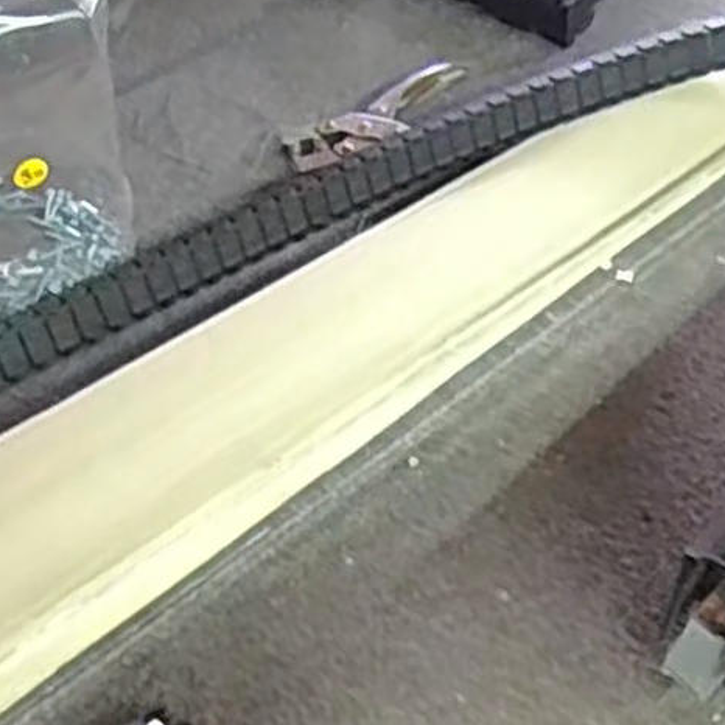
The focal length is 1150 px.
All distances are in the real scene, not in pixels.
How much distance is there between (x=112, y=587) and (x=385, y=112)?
41.5 cm

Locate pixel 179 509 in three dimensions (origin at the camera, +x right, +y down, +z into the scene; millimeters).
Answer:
(-81, 65, 510)

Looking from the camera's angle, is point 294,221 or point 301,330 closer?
point 301,330

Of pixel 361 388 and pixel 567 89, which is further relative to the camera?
pixel 567 89

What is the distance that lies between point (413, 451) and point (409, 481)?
0.057 ft

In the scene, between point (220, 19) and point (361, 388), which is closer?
point (361, 388)

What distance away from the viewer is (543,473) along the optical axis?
0.579 meters

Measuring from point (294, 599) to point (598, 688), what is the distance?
0.447 ft

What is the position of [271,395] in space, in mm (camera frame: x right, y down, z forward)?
(-44, 16, 548)

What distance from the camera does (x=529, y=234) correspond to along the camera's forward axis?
63.0 cm

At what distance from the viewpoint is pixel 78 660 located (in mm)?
490

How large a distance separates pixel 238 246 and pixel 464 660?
0.924 feet

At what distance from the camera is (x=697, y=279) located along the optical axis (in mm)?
686

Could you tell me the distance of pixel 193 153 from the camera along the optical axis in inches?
30.55

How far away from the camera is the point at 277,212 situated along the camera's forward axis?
0.681 m

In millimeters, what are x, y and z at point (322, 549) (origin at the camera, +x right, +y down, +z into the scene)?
(-19, 88, 544)

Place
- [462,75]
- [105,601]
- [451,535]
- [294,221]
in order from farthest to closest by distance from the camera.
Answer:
[462,75] → [294,221] → [451,535] → [105,601]

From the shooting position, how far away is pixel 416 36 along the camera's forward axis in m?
0.889

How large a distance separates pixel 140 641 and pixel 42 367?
18.2 cm

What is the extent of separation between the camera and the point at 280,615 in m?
0.517

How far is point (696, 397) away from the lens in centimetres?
61.9

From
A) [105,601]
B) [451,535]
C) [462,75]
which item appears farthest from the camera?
[462,75]

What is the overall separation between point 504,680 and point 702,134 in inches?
14.65
